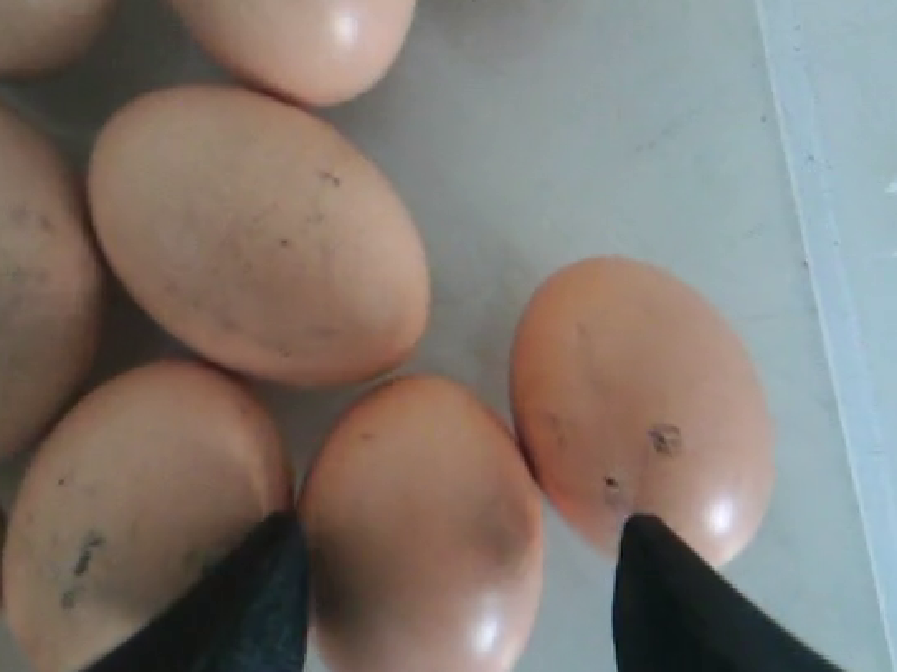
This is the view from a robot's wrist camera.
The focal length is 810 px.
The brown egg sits 8 mm from the gripper's fingertips.
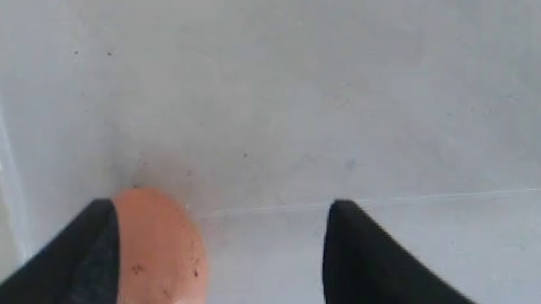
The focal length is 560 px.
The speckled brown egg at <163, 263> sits 82 mm from the gripper's fingertips.
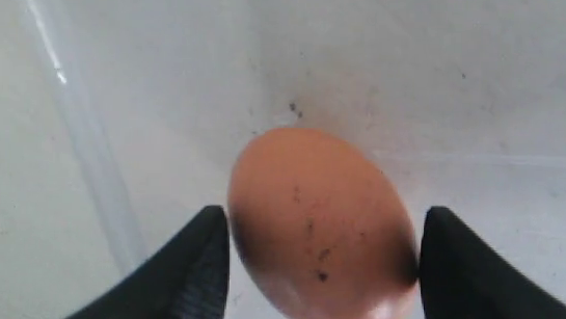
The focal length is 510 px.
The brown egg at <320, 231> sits 8 mm from the gripper's fingertips.
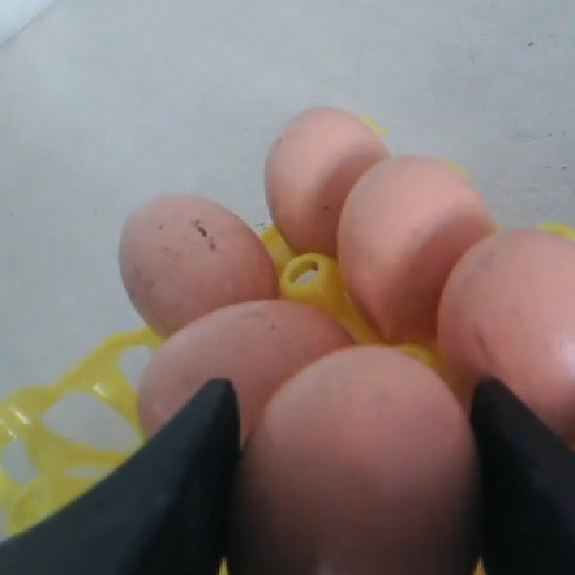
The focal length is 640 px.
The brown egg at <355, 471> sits 33 mm from the gripper's fingertips.
